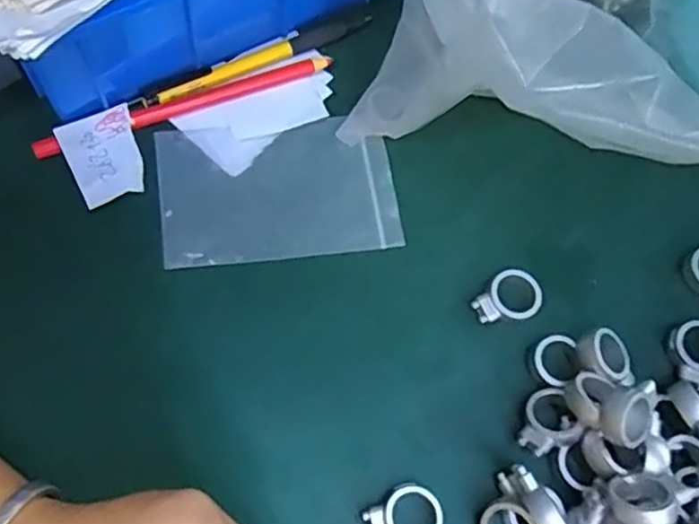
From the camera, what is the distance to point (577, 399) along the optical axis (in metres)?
0.32

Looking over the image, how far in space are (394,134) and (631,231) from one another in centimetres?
13.7

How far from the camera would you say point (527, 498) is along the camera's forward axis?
301 mm

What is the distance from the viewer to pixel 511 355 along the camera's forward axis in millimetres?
345

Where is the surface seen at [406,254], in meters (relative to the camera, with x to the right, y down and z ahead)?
(0.030, -0.004, 0.359)

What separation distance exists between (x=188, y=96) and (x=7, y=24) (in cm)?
11.4

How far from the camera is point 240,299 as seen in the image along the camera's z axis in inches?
13.45

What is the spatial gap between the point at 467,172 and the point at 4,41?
0.24 m

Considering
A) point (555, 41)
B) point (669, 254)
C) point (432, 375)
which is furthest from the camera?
point (669, 254)

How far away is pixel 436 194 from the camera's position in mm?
372

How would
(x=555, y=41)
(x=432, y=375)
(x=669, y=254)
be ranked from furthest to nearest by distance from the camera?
(x=669, y=254) → (x=432, y=375) → (x=555, y=41)

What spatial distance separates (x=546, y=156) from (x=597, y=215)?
0.137 feet

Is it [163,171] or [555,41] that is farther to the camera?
[163,171]

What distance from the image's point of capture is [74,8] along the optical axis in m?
0.27

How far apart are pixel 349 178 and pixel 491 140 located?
8.4 centimetres

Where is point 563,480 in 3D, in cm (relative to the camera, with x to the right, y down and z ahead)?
(9.7, 10.0, 32.2)

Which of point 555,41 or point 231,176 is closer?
point 555,41

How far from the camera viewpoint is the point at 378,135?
37.2 cm

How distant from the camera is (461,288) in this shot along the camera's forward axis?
0.35 metres

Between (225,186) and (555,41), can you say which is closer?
(555,41)

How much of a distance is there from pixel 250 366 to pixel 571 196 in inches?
7.70

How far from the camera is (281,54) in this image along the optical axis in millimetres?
382

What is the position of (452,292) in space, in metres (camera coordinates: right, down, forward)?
(0.053, 0.016, 0.354)
